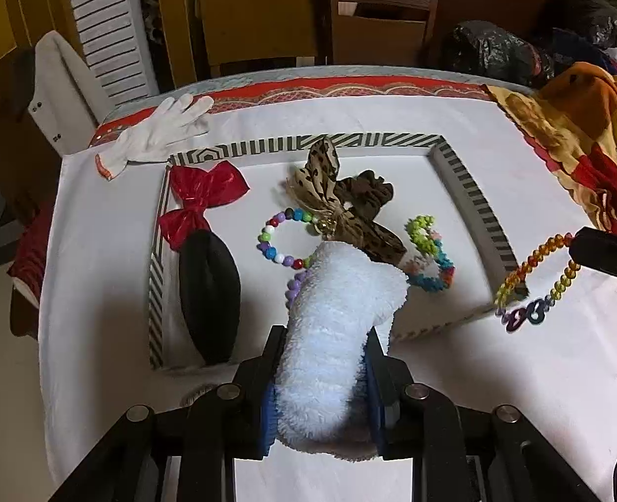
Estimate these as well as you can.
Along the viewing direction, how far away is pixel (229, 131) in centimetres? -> 37.9
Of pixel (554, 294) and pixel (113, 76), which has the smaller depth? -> pixel (554, 294)
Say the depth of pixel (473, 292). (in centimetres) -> 26.7
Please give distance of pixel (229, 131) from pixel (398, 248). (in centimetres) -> 27.3
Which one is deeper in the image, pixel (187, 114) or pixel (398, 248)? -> pixel (187, 114)
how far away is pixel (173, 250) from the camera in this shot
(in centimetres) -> 27.5
